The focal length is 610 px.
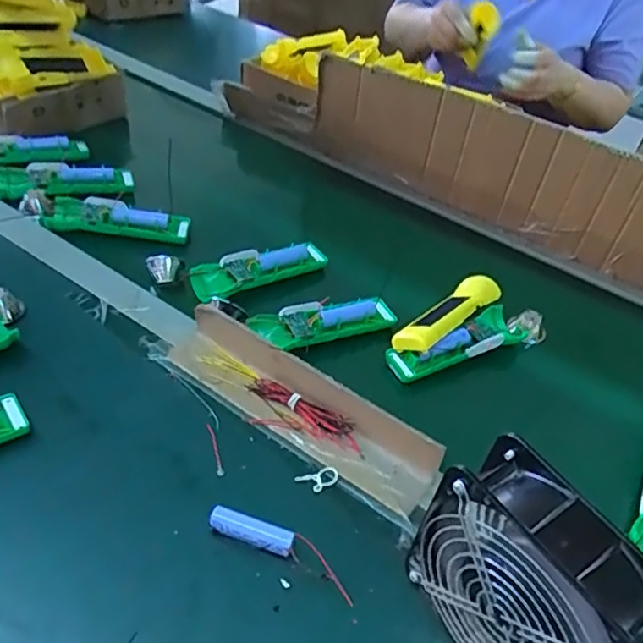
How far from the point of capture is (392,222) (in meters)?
1.023

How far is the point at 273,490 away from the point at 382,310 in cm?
25.7

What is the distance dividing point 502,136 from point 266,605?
64.9 centimetres

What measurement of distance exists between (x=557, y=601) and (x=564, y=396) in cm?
46.5

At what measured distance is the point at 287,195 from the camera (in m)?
1.096

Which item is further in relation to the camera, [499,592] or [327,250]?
[327,250]

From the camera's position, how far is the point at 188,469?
1.685ft

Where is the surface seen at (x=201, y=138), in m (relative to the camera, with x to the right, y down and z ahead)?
(-0.213, -0.325, 1.075)

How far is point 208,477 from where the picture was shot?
0.511 meters

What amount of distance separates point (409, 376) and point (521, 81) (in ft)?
2.110

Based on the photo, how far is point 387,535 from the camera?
1.609 ft

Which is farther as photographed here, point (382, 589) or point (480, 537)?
point (382, 589)

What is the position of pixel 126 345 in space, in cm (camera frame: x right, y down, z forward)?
(-19.8, 2.5, 61.5)

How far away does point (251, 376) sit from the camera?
58.3 cm

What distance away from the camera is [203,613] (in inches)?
16.85

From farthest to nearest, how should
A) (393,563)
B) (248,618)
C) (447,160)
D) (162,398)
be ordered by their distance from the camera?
(447,160)
(162,398)
(393,563)
(248,618)

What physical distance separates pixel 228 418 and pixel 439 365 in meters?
0.228

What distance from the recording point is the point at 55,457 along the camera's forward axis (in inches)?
20.37

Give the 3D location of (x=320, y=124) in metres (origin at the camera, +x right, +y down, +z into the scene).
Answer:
(-0.002, -0.308, 0.947)

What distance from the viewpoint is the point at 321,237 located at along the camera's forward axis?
3.596 feet

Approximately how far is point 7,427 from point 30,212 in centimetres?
37.7

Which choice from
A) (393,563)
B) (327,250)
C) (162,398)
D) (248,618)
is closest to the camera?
(248,618)

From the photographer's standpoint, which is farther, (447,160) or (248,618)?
(447,160)
